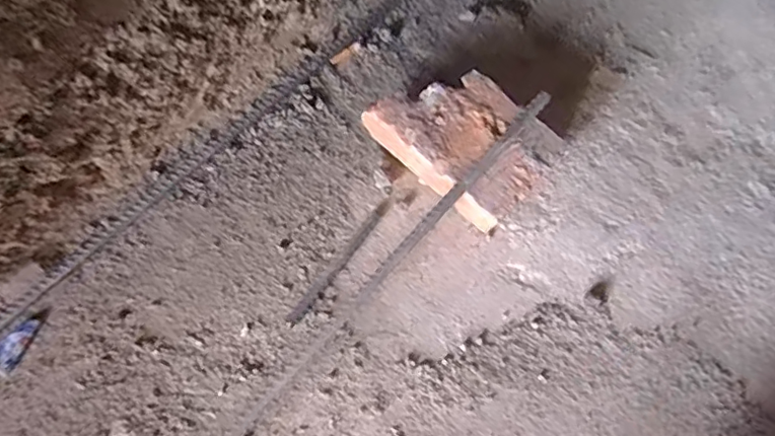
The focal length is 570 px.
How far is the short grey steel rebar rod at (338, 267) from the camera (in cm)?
48.7
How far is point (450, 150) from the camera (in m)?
0.480
